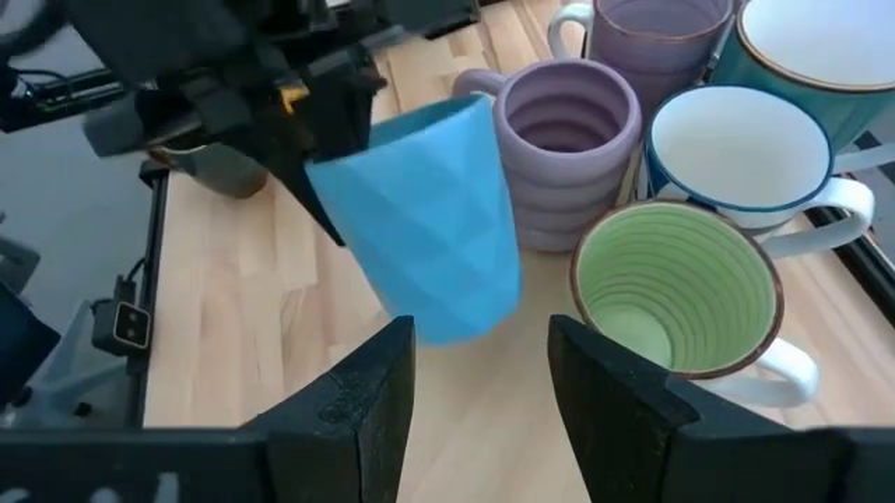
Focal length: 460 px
The ribbed lavender mug located at (560, 140) vs the green mug located at (678, 287), closer to tool tip?
=> That's the green mug.
Along the gripper's pointing direction, how far is the fingertip plane from the blue mug located at (434, 224) (inches)?
=> The blue mug located at (434, 224) is 3 inches ahead.
left or right of the gripper, the blue mug located at (434, 224)?
=> Left, I think.
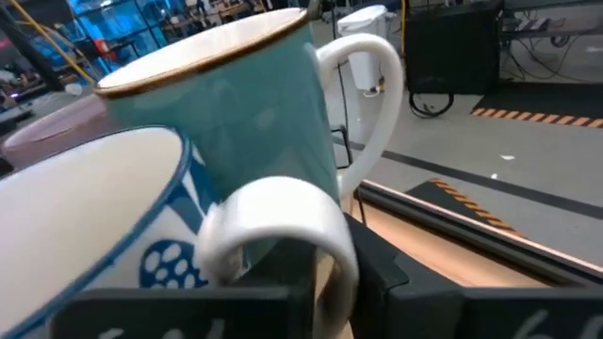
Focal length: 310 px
left or right of the gripper, the teal mug located at (226, 112)?
=> Left, I think.
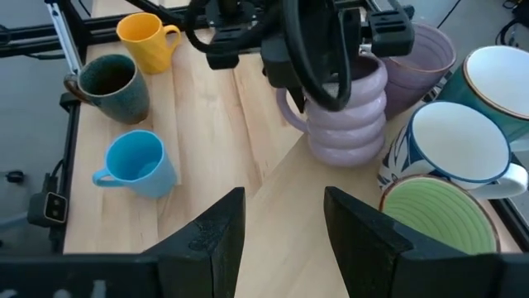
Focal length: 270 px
left or right of the gripper, the patterned white mug located at (459, 141)?
=> Right, I think.
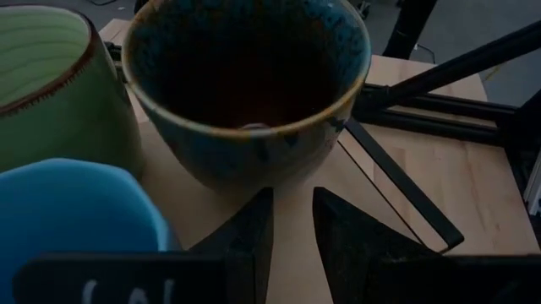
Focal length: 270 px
left or right of the gripper, the blue mug located at (76, 211)?
=> Left, I think.
